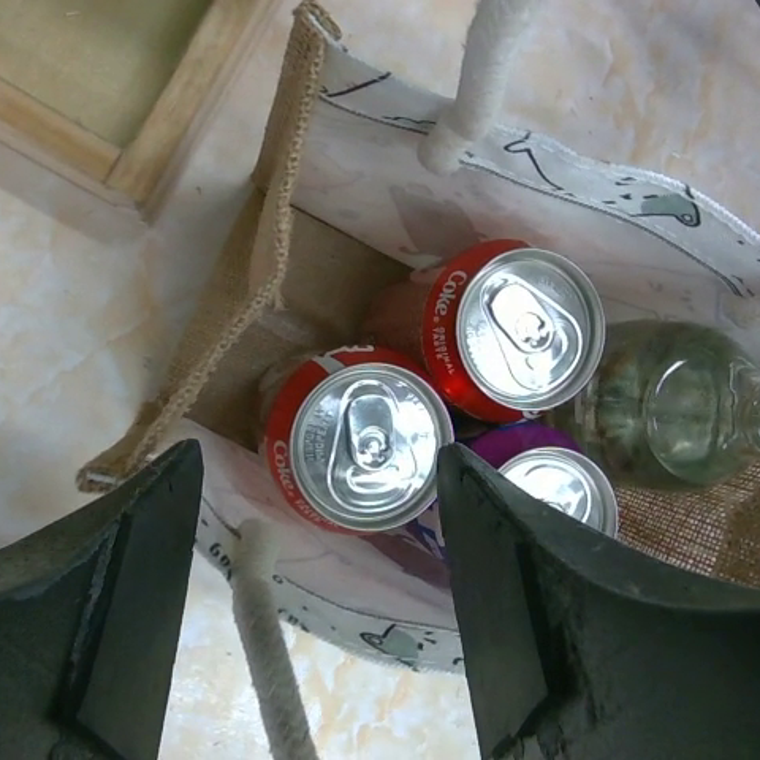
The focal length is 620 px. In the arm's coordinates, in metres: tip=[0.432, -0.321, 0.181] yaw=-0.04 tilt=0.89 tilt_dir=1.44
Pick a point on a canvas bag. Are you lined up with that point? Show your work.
Canvas bag: pixel (296, 277)
Where the gripper would land if lowered vertically: (306, 444)
Offset right in the image ≈ 0.003 m
Offset up in the image ≈ 0.072 m
Image right, in the arm's axes = (cos(yaw), sin(yaw)) = (cos(-0.04), sin(-0.04)) = (0.999, -0.040)
Image up, in the arm's axes = (-sin(yaw), cos(yaw)) = (0.040, 0.999)
Move = offset right * image right + offset up * image up = 0.003 * (0.999, -0.040) + 0.072 * (0.040, 0.999) = (0.006, 0.072) m
Goal = tip + move = (0.432, -0.321) + (0.006, 0.072) = (0.438, -0.249) m
Distance to move = sqrt(0.006^2 + 0.072^2) = 0.072 m
Lined up (within 0.02 m)? 0.072 >= 0.02, so no
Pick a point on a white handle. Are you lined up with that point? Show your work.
White handle: pixel (501, 22)
Where the gripper would land if lowered vertically: (306, 444)
Offset right in the image ≈ 0.026 m
Offset up in the image ≈ 0.080 m
Image right, in the arm's axes = (cos(yaw), sin(yaw)) = (cos(-0.04), sin(-0.04)) = (0.999, -0.040)
Image up, in the arm's axes = (-sin(yaw), cos(yaw)) = (0.040, 0.999)
Move = offset right * image right + offset up * image up = 0.026 * (0.999, -0.040) + 0.080 * (0.040, 0.999) = (0.029, 0.079) m
Goal = tip + move = (0.432, -0.321) + (0.029, 0.079) = (0.461, -0.242) m
Distance to move = sqrt(0.029^2 + 0.079^2) = 0.084 m
Lined up (within 0.02 m)? 0.084 >= 0.02, so no
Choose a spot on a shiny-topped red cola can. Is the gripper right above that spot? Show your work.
Shiny-topped red cola can: pixel (504, 325)
Where the gripper would land if lowered vertically: (306, 444)
Offset right in the image ≈ 0.065 m
Offset up in the image ≈ 0.038 m
Image right, in the arm's axes = (cos(yaw), sin(yaw)) = (cos(-0.04), sin(-0.04)) = (0.999, -0.040)
Image up, in the arm's axes = (-sin(yaw), cos(yaw)) = (0.040, 0.999)
Move = offset right * image right + offset up * image up = 0.065 * (0.999, -0.040) + 0.038 * (0.040, 0.999) = (0.066, 0.035) m
Goal = tip + move = (0.432, -0.321) + (0.066, 0.035) = (0.498, -0.286) m
Distance to move = sqrt(0.066^2 + 0.035^2) = 0.075 m
Lined up (within 0.02 m)? 0.075 >= 0.02, so no
